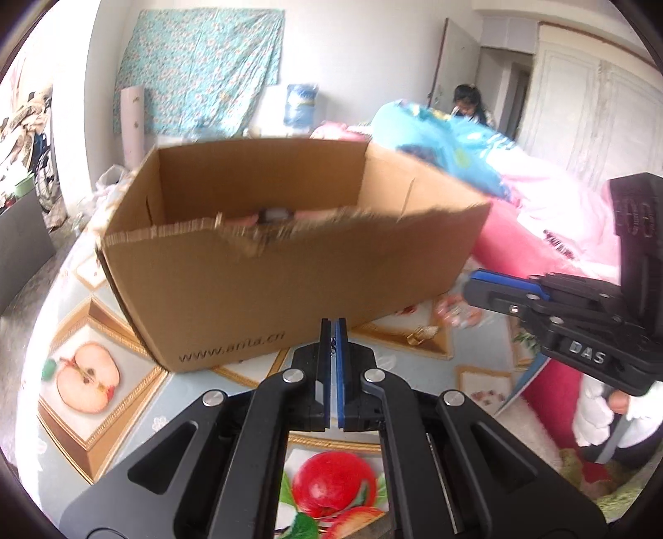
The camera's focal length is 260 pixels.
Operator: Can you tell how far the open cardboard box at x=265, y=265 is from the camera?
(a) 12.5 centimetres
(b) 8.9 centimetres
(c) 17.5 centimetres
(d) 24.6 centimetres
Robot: a
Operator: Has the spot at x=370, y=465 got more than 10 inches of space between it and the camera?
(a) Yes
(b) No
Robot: b
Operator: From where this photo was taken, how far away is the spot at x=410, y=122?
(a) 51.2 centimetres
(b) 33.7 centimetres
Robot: a
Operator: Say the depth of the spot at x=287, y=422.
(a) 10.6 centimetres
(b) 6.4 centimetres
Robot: b
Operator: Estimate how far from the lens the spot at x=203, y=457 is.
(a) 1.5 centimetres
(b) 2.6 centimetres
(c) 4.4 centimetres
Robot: c
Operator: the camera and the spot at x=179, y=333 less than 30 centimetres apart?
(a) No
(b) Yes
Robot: b
